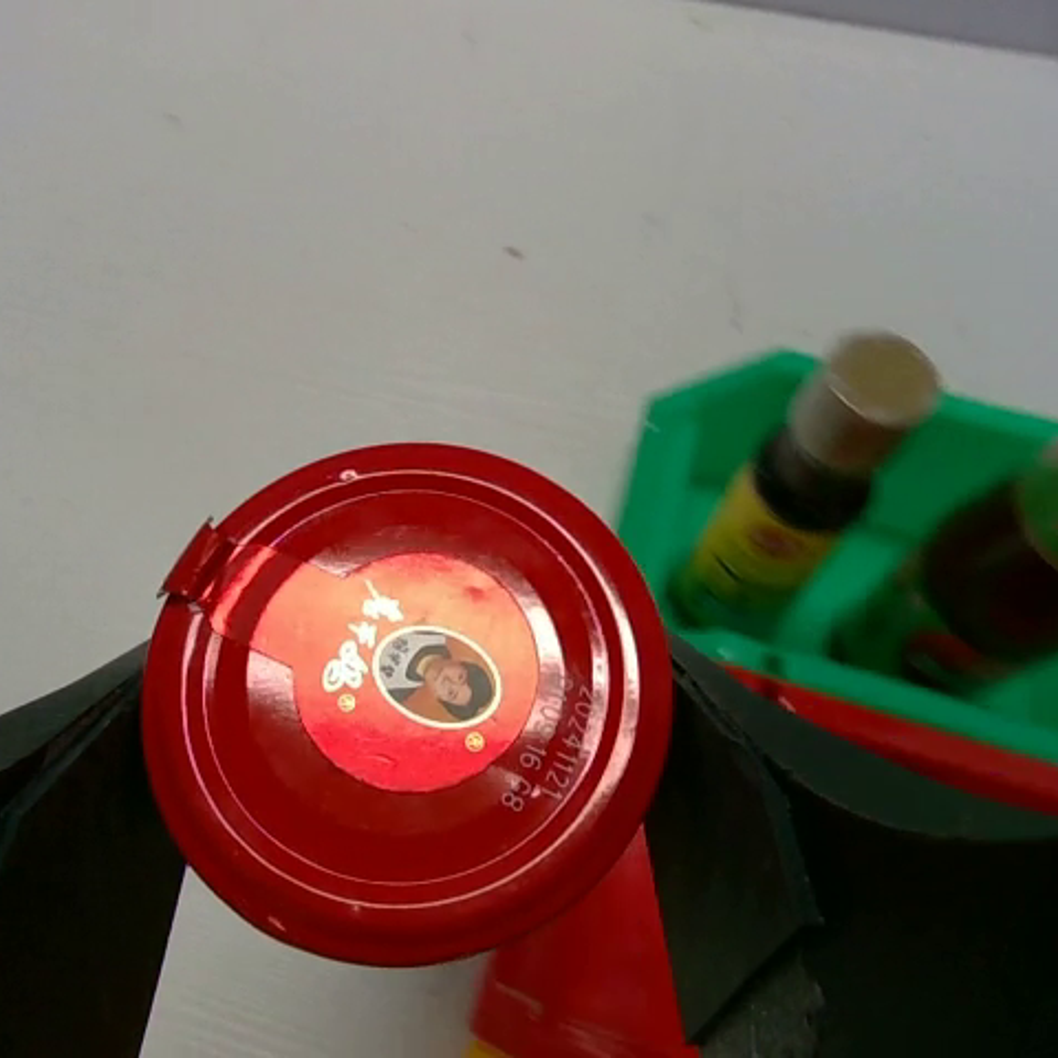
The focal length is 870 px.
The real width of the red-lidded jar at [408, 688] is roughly 6.3 cm.
